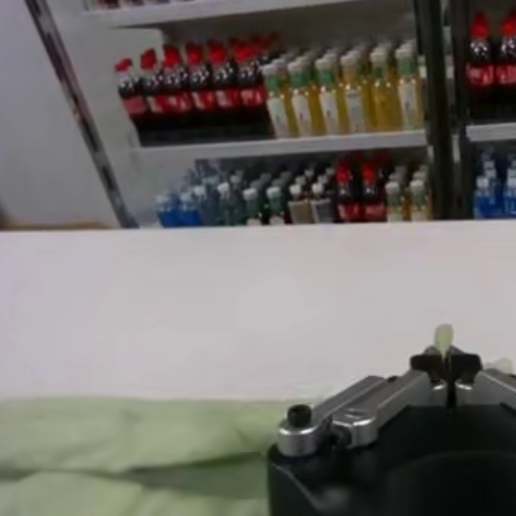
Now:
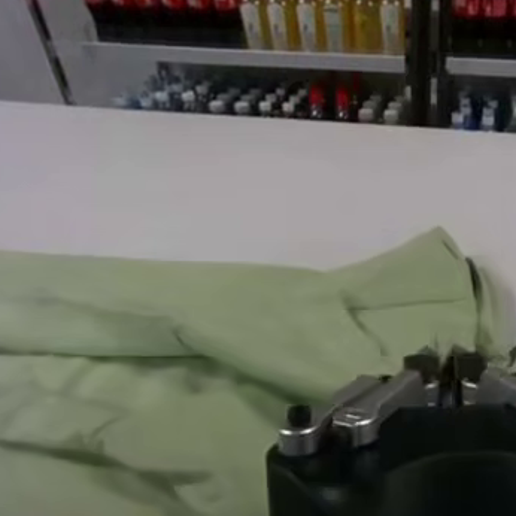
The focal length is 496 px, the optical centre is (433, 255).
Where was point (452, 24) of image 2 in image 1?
[469, 95]
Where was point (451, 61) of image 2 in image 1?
[471, 130]
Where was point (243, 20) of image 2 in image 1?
[270, 113]
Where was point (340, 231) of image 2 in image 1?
[374, 357]
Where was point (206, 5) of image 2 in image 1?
[235, 103]
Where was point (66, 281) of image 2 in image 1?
[109, 440]
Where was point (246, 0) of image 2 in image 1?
[272, 95]
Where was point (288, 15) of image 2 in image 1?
[311, 104]
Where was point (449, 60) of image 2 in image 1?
[469, 129]
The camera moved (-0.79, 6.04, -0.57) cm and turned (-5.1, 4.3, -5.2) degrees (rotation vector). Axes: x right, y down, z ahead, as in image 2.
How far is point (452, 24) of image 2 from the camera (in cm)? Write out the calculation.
Match in image 1: (469, 95)
Lens distortion: small
Corrected for the turn = (469, 95) rotated by (5.1, -4.3, 5.2) degrees = (449, 48)
Parallax in y = 48 − 24 = 24 px
Pixels from centre = 48 − 255 = -207 px
Depth = (focal length × move down − pixels from centre × move ahead) ÷ parallax = (496 × 6.04 − (-207) × (-0.57)) ÷ 24 = (2995.84 − 117.99) ÷ 24 = 2877.85 ÷ 24 = 119.9 cm
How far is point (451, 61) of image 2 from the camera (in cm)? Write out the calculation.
Match in image 1: (471, 130)
Lens distortion: small
Corrected for the turn = (471, 130) rotated by (5.1, -4.3, 5.2) degrees = (448, 85)
Parallax in y = 85 − 61 = 24 px
Pixels from centre = 85 − 255 = -170 px
Depth = (focal length × move down − pixels from centre × move ahead) ÷ parallax = (496 × 6.04 − (-170) × (-0.57)) ÷ 24 = (2995.84 − 96.9) ÷ 24 = 2898.94 ÷ 24 = 120.8 cm
